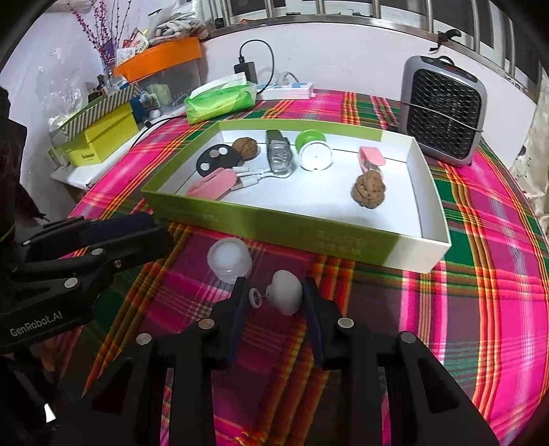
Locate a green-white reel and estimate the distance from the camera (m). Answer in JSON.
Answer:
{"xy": [314, 153], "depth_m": 0.185}

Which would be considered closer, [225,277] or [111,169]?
[225,277]

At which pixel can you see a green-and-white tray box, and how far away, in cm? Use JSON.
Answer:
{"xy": [275, 226], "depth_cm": 13.4}

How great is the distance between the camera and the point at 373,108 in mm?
332

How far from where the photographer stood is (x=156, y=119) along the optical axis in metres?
0.466

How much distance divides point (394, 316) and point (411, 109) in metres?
0.231

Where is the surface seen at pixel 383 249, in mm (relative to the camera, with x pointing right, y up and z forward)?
(67, -12, 116)

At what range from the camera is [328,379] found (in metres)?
0.091

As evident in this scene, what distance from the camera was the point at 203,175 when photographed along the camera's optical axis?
0.650ft

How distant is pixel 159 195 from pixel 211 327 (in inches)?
4.82

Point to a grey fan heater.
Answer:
(443, 110)

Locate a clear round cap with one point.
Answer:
[230, 259]

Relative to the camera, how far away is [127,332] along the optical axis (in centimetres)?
11.6

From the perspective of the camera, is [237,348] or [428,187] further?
[428,187]

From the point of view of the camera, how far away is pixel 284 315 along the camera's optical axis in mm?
119

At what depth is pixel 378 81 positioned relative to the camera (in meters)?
0.379

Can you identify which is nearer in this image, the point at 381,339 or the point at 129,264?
the point at 381,339

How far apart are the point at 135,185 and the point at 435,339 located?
0.352 meters

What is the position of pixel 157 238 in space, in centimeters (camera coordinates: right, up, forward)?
(-6.7, -0.5, 10.9)

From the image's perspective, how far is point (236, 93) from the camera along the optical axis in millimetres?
333

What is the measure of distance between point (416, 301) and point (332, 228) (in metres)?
0.077
